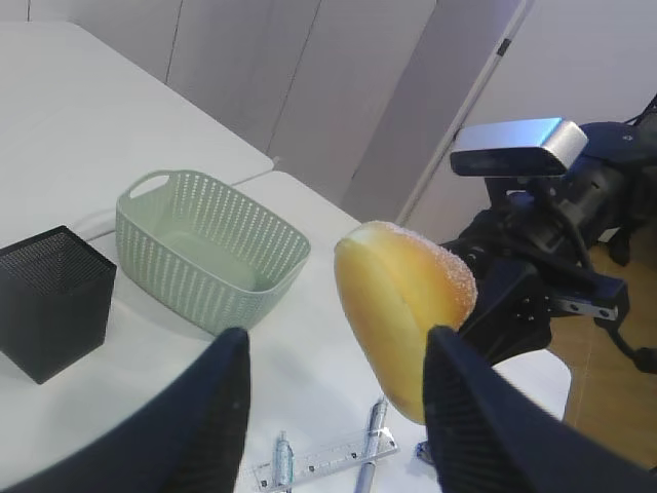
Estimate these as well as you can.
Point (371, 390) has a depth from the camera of 590 millimetres.
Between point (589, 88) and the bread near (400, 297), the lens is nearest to the bread near (400, 297).
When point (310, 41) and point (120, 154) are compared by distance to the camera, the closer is point (120, 154).
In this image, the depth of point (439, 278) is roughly 215 millimetres.
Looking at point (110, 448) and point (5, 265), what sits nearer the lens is point (110, 448).
